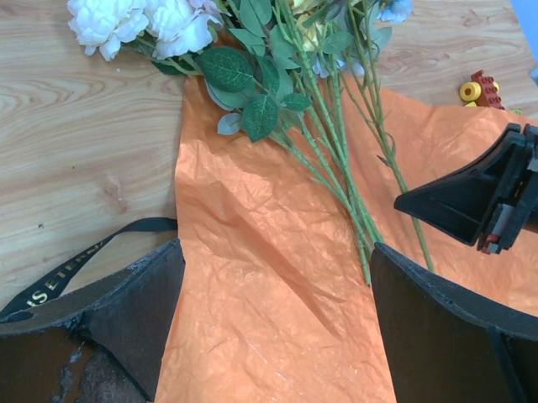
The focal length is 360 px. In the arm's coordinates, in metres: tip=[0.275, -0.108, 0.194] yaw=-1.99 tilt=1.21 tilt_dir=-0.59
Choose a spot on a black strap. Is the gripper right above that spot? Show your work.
Black strap: pixel (46, 289)
Spot straight below the gripper: (193, 277)
Offset right in the image ≈ -0.101 m
Offset up in the image ≈ -0.012 m
Image right, in the arm's axes = (cos(yaw), sin(yaw)) = (cos(-1.99), sin(-1.99)) = (-0.407, -0.913)
Image up, in the arm's axes = (-sin(yaw), cos(yaw)) = (0.913, -0.407)
Move = offset right × image right + offset up × image up = -0.101 × (-0.407, -0.913) + (-0.012) × (0.913, -0.407) = (0.030, 0.097) m
New position = tip + move = (0.275, -0.108) + (0.030, 0.097) = (0.305, -0.011) m
Length of the move = √(0.030² + 0.097²) = 0.102 m
Lined up (within 0.02 m)? 0.102 ≥ 0.02, so no
